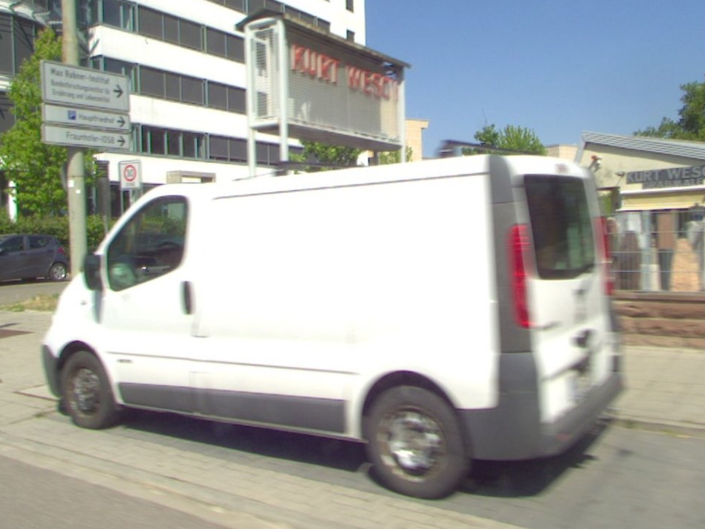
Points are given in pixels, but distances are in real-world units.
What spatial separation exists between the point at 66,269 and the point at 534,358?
384cm

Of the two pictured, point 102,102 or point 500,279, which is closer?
point 500,279

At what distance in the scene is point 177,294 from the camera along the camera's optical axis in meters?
5.21

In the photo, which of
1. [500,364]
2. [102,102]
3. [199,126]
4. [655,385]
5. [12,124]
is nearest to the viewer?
[500,364]

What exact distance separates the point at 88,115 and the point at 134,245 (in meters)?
10.4

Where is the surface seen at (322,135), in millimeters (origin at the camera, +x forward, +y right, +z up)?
(13556, -572, 2360)

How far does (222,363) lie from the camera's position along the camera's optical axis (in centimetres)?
499

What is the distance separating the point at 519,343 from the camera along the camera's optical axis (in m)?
5.03

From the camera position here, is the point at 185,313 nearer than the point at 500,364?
No

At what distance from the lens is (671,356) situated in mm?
7216

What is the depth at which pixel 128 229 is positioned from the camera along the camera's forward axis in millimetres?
5120

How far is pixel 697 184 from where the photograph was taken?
21.0 meters

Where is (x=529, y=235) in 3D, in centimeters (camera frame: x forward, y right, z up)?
(540, 133, 21)

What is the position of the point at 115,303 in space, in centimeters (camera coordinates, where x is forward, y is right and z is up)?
(557, -185, -29)

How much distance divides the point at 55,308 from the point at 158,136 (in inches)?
1598

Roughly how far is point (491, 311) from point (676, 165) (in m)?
19.4

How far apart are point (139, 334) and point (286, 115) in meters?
7.68

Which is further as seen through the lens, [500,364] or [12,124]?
[12,124]

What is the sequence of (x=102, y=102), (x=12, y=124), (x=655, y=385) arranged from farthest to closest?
(x=12, y=124)
(x=102, y=102)
(x=655, y=385)

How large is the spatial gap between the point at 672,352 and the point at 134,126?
1401 inches

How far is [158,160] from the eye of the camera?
40.0m

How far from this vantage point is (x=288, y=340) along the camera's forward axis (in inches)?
183

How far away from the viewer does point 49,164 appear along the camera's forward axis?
27.6 m
